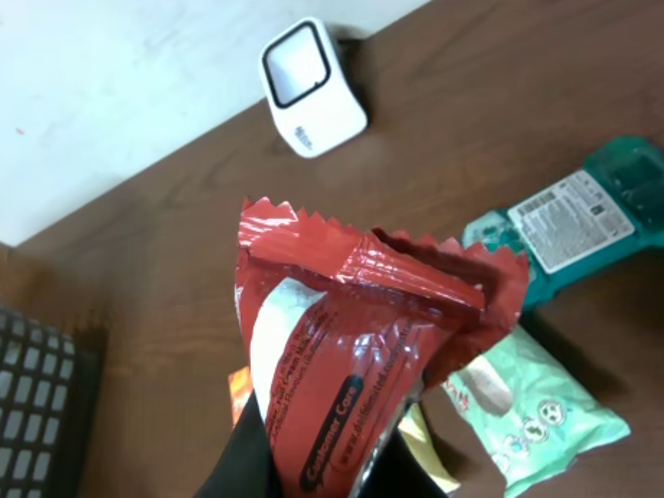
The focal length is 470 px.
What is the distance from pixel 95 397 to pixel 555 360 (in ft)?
1.68

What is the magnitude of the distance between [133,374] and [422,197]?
387mm

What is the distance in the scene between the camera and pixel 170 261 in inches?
23.47

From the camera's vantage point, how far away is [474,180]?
1.348 ft

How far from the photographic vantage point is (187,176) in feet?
2.19

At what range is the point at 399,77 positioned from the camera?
517 millimetres

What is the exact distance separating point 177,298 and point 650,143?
483mm

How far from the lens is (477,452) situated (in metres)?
0.32

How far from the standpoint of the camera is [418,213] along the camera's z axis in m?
0.42

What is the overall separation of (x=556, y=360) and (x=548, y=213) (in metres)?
0.10

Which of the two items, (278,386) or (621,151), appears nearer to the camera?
(278,386)

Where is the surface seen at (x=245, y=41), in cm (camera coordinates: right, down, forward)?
(-10.7, -25.8, 57.0)

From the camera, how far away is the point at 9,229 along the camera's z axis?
0.89 m

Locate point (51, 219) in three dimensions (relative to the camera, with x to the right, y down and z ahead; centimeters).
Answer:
(-54.5, -5.7, 86.8)

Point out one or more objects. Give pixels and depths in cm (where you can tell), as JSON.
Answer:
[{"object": "scanner", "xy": [313, 87], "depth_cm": 48.1}, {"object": "mint packet", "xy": [536, 408], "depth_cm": 27.4}, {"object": "glossy red packet", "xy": [334, 334]}]

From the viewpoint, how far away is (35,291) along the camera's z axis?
780 millimetres

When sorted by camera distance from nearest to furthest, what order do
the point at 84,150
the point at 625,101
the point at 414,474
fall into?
the point at 414,474 → the point at 625,101 → the point at 84,150

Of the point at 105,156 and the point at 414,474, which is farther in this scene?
the point at 105,156
